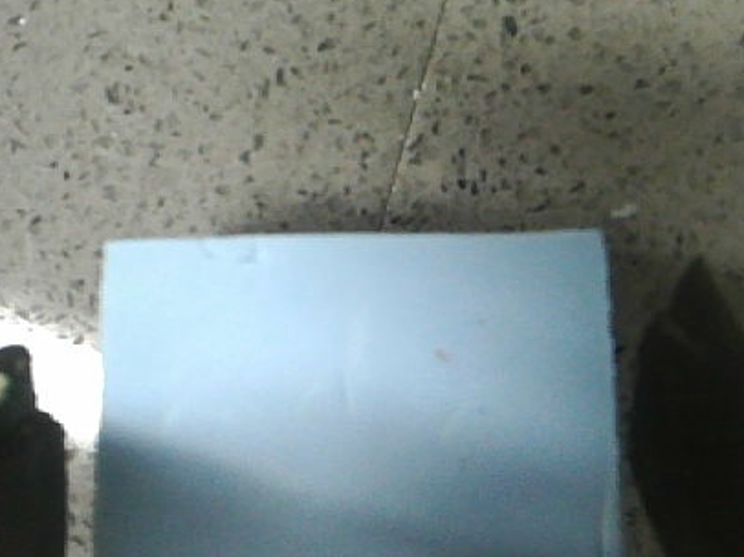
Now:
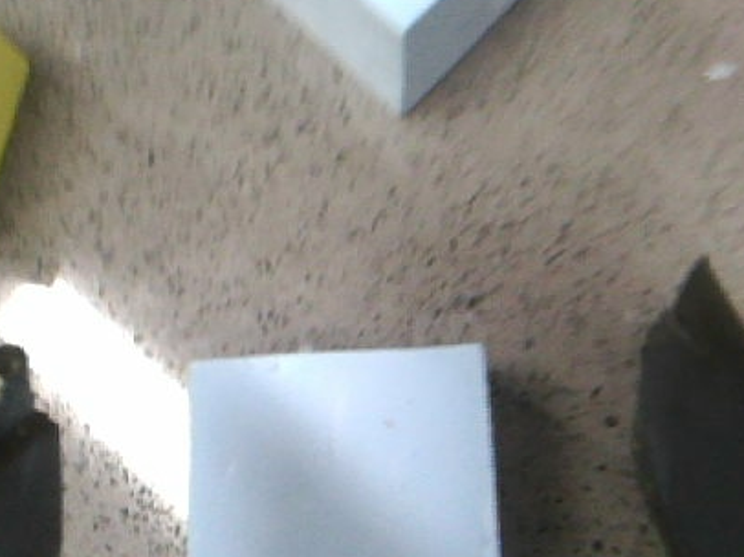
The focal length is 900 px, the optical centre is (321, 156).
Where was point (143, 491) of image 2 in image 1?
out of view
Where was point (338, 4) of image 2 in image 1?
out of view
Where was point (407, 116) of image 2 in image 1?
out of view
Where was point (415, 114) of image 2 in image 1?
out of view
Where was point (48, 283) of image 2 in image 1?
out of view
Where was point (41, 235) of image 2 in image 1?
out of view
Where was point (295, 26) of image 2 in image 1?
out of view
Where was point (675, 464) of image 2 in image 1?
on the gripper
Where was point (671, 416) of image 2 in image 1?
on the gripper
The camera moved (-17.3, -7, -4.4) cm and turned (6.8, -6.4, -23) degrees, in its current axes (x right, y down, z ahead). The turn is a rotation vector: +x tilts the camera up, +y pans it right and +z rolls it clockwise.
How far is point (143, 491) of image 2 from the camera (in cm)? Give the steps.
Same point in image 1: out of view, so can't triangulate
Depth by eye ≈ 23.4 cm
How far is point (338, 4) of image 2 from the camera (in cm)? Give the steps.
Same point in image 1: out of view, so can't triangulate
Depth by eye ≈ 22.4 cm
